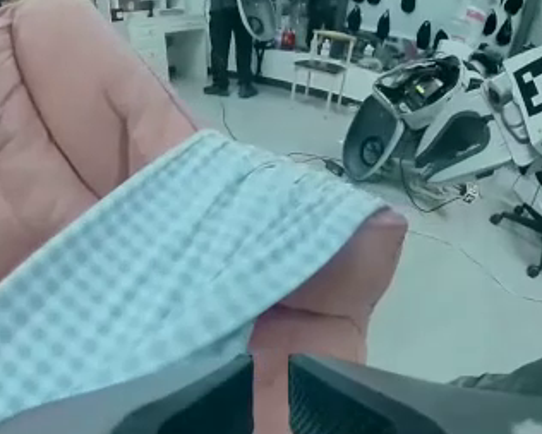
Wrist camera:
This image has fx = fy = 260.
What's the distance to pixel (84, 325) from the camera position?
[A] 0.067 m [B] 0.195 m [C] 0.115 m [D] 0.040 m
[B]
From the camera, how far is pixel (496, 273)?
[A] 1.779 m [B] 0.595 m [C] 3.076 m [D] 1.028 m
[D]
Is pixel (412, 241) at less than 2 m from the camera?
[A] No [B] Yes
[B]
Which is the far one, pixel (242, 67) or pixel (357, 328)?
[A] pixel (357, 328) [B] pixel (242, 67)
[B]
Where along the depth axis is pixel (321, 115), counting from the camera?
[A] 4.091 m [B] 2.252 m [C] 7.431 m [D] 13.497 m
[B]
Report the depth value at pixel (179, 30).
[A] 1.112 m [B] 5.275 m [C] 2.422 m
[C]
